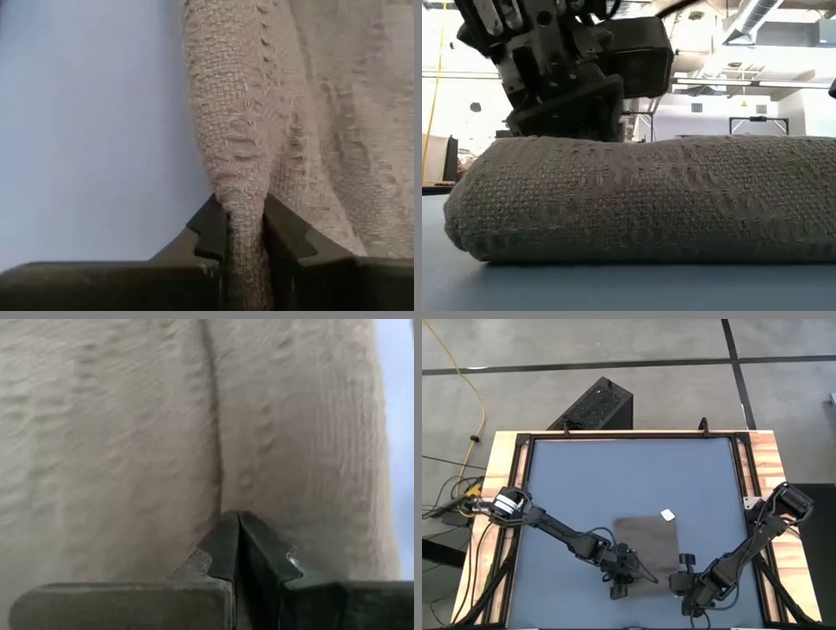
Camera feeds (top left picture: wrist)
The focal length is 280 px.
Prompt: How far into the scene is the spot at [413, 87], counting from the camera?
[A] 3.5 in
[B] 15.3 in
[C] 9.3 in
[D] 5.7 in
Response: D

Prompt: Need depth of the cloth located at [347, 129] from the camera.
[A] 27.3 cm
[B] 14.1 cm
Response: B

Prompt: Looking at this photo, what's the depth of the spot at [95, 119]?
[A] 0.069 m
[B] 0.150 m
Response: B

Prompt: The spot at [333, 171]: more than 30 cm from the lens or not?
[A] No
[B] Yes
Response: A

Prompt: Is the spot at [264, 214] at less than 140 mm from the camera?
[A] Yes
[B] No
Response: A

